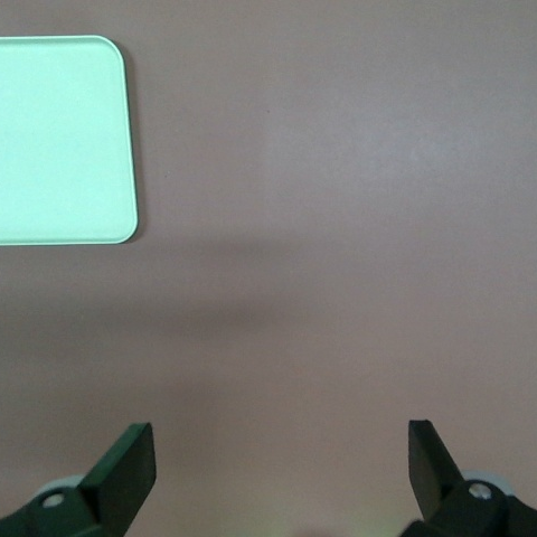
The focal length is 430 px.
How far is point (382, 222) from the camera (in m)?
0.583
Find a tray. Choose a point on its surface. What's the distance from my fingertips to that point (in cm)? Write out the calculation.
Where the fingertips would meet: at (282, 427), depth ≈ 16.4 cm
Tray: at (43, 167), depth ≈ 57.8 cm
Ahead = object depth - fingertip depth = 57.8 - 16.4 = 41.4 cm
Right of the fingertips ≈ -34.9 cm
Down from the fingertips ≈ -19.8 cm
Straight-line distance = √(ahead² + right² + down²) = √(41.4² + (-34.9)² + (-19.8)²) = 57.7 cm
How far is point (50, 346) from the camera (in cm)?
62.6
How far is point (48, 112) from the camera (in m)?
0.565
